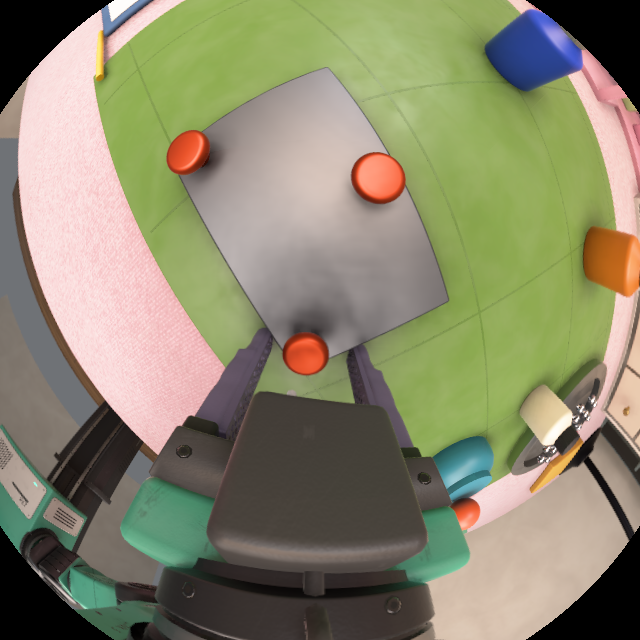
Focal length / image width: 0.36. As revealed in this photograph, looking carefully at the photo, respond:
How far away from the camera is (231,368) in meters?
0.105

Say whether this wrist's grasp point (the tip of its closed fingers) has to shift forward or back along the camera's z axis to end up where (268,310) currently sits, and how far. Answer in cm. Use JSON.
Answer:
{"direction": "back", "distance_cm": 2.4}

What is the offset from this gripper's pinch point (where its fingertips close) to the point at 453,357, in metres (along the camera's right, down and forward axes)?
(0.121, 0.013, 0.005)

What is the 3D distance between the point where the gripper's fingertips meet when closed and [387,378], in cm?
7.0

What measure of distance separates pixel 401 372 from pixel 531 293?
0.487ft

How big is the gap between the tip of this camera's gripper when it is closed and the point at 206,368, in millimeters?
102

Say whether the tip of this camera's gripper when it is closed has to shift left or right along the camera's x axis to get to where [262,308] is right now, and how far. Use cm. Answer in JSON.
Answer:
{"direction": "left", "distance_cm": 3.0}

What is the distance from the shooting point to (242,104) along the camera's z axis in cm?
9.1

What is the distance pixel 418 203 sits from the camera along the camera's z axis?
0.128 m

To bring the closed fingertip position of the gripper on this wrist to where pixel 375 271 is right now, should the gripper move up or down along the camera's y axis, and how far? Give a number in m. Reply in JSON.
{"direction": "up", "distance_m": 0.048}

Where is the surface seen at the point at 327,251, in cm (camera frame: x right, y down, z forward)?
(0.4, -4.0, 12.9)

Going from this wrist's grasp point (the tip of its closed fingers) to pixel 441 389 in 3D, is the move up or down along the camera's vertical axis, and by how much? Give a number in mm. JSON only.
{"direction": "down", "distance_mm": 45}

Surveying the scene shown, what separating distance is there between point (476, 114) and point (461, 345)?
0.633 feet

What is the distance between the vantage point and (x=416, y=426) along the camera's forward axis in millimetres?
204

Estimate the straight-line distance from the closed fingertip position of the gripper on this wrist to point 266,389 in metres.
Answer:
0.059

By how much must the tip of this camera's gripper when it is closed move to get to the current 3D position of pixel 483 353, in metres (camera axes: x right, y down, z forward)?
(0.156, 0.012, 0.003)

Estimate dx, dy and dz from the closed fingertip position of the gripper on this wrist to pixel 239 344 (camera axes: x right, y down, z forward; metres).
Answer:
(-0.055, 0.000, 0.002)

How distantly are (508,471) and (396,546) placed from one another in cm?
54.5

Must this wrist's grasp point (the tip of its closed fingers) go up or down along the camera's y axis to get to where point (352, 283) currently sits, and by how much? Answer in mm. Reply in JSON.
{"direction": "up", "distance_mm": 41}

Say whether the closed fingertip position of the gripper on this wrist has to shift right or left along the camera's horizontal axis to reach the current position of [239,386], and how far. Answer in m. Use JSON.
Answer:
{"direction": "left", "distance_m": 0.029}
